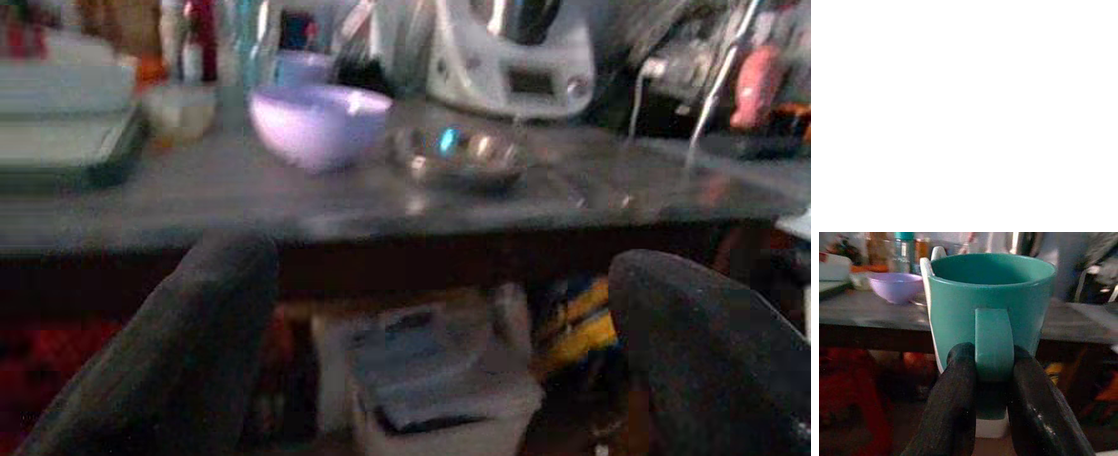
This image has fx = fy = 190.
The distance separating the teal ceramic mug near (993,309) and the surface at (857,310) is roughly 46 centimeters.
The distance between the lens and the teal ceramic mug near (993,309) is 8 centimeters.
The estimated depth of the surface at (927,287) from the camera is 11 centimeters.
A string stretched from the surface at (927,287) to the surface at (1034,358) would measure 7 centimeters.
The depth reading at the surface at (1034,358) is 8 centimeters.
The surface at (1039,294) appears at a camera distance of 9 centimeters.
